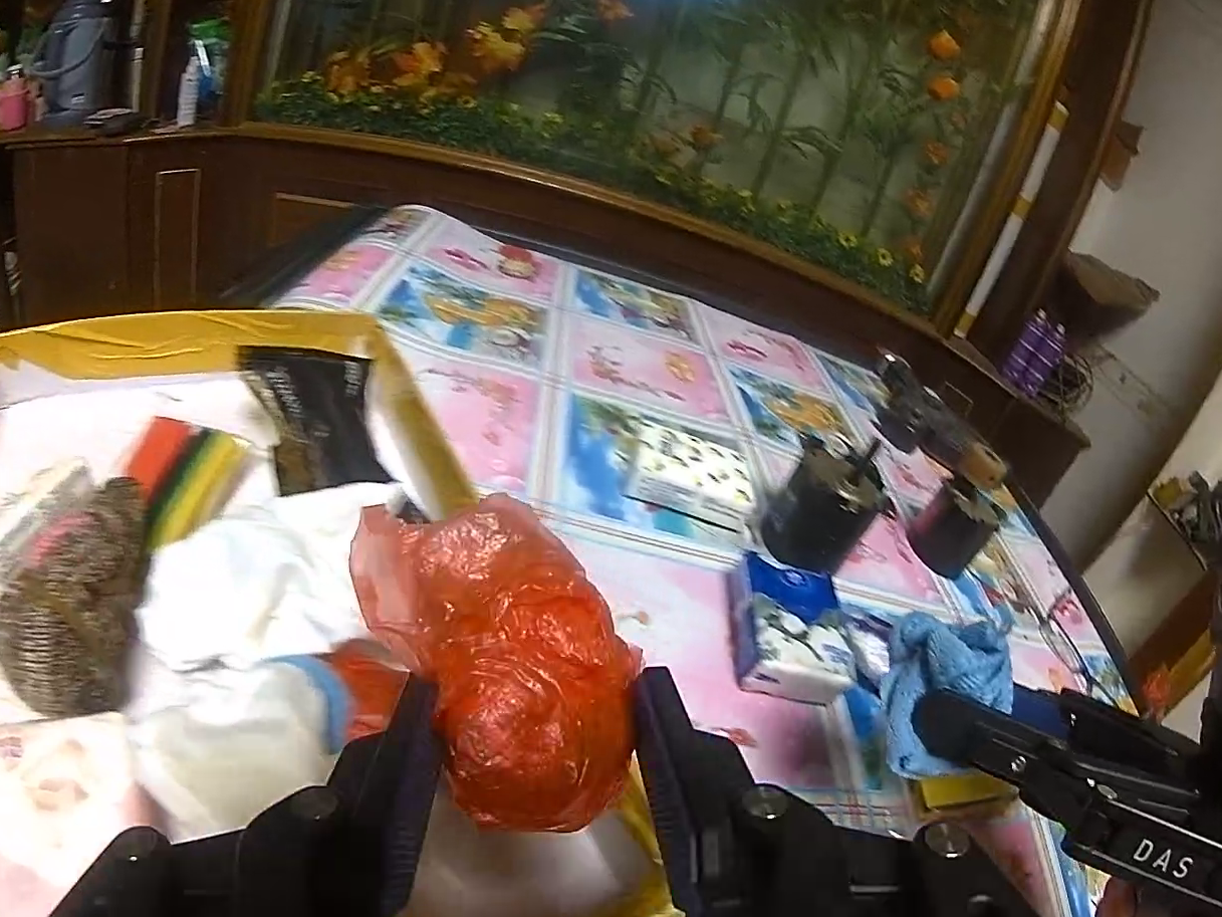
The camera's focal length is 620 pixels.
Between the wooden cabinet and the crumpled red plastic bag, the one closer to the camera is the crumpled red plastic bag.
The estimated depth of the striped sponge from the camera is 0.232 metres.
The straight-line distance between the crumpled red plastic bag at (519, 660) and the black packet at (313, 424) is 0.182 metres.
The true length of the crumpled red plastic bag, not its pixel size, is 0.062 metres.
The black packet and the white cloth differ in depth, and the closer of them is the white cloth.
